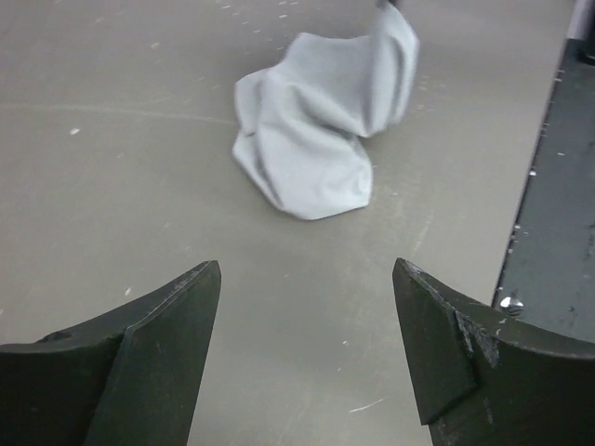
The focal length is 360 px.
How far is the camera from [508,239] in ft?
1.02

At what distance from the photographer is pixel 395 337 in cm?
29.4

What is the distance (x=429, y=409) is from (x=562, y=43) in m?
0.41

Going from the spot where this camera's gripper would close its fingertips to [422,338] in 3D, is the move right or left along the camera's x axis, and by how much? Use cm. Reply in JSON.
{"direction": "right", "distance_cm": 3.6}

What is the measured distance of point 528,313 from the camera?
0.29m

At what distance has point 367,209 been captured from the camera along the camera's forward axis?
12.48 inches

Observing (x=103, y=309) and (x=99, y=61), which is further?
(x=99, y=61)

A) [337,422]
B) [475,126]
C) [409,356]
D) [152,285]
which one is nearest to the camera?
[409,356]

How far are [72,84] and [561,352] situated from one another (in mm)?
418

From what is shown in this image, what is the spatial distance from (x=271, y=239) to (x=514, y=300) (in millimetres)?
209

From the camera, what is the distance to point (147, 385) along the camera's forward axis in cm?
8.4

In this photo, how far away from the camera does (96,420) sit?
0.220 feet

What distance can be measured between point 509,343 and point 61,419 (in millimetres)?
79

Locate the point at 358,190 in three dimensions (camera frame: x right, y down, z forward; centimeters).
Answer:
(4.9, -2.9, 31.9)

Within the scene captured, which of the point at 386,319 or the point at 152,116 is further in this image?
the point at 152,116

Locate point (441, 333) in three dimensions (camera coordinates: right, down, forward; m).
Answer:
(0.037, 0.029, 0.095)

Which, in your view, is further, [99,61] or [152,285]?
[99,61]

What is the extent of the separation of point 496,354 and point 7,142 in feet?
1.37

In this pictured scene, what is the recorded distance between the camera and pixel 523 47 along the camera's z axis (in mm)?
353

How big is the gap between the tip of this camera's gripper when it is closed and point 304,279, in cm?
15.7

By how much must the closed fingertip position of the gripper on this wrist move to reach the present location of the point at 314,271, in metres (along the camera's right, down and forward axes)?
(0.009, 0.021, 0.156)

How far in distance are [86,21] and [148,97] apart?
0.11 metres

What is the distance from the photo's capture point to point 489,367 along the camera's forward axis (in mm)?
70

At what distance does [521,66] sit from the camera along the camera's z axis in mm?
348

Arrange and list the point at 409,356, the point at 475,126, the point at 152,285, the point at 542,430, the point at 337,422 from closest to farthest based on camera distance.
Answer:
the point at 542,430 < the point at 409,356 < the point at 337,422 < the point at 152,285 < the point at 475,126

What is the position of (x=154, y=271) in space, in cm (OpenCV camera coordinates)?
(-12.5, 4.1, 30.5)

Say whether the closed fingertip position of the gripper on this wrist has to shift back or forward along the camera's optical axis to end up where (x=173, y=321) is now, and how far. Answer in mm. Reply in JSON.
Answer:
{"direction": "back", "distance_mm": 50}
